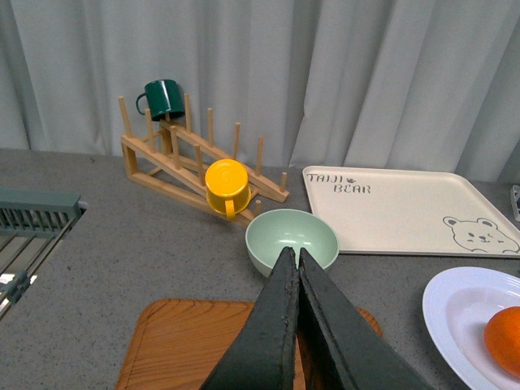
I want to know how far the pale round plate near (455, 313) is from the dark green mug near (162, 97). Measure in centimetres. 61.9
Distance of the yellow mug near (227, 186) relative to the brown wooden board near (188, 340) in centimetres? 22.2
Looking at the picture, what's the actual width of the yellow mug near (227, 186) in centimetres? 6.8
